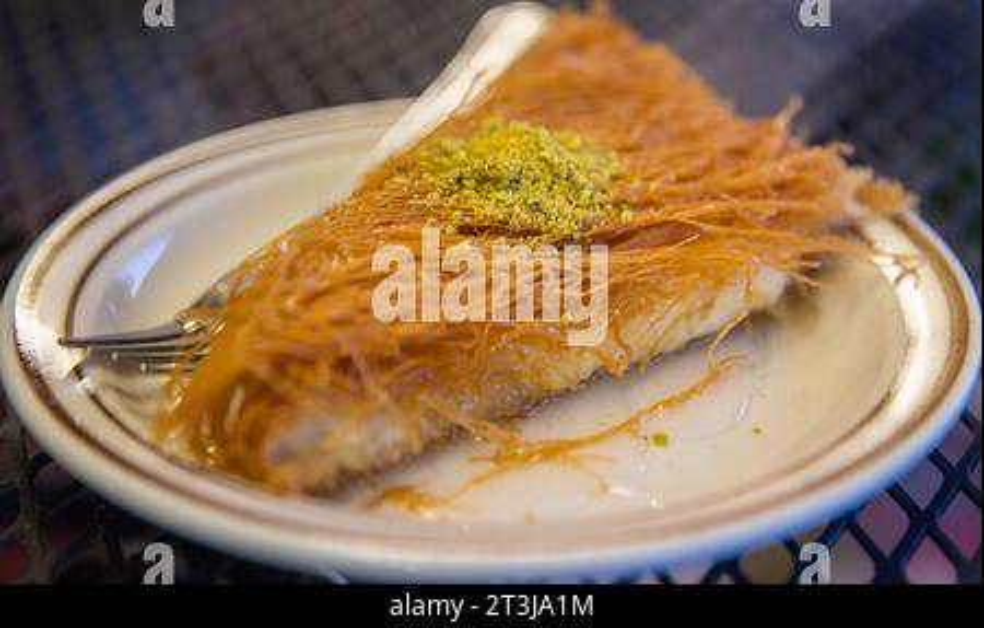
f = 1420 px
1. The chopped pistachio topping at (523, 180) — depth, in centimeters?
I'd estimate 25.2 centimeters.
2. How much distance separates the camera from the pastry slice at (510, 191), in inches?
That's 9.8 inches.
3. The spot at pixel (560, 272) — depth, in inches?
Roughly 9.4 inches.
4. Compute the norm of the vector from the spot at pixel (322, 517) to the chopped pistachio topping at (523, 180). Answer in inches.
It's about 3.2 inches.
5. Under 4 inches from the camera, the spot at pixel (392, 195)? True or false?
False.
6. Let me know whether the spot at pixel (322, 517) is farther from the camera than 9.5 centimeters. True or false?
True.
